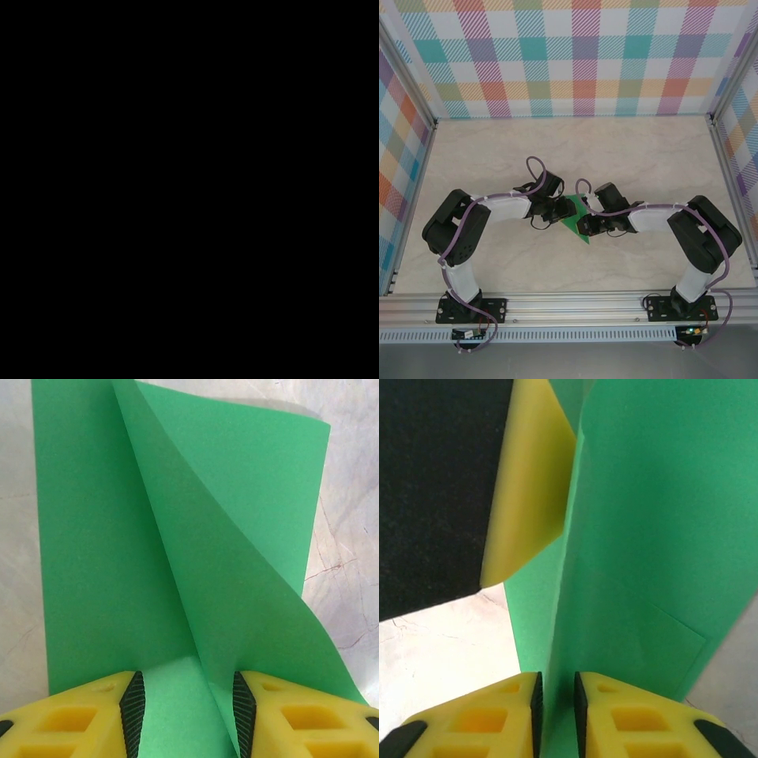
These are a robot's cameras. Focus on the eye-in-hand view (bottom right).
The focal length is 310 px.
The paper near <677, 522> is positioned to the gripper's right.
